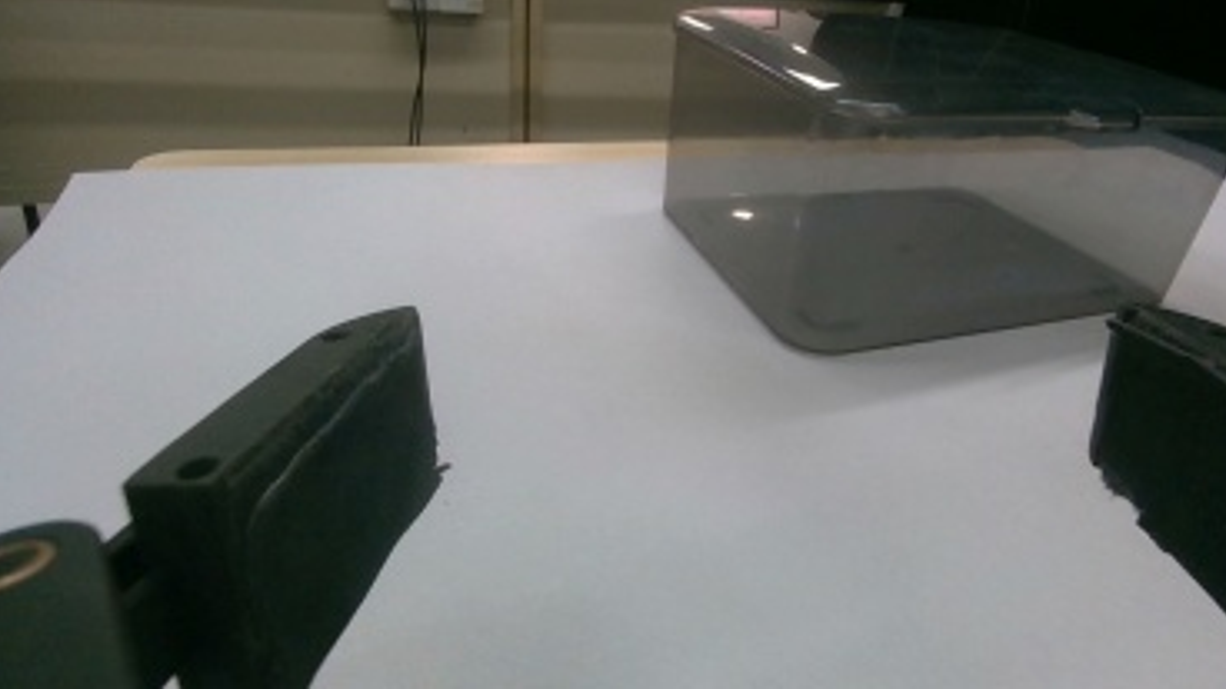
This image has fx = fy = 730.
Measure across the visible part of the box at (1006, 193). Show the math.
Real size: about 25.3 cm
Opposite edges: (668, 172), (1210, 206)
Apparent size = sqrt((1210 - 668)^2 + (206 - 172)^2) = 543 px
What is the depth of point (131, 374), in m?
0.234
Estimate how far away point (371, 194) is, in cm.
37.5
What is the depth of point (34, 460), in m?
0.199
